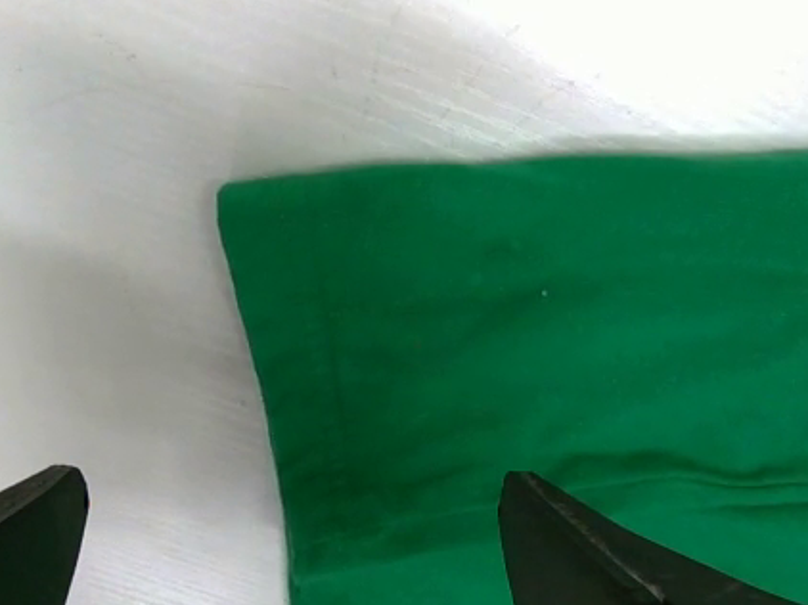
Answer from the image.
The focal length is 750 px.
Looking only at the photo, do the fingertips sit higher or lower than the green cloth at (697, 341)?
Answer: lower
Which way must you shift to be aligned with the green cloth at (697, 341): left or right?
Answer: right
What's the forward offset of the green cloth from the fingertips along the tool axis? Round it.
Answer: 0.05 m
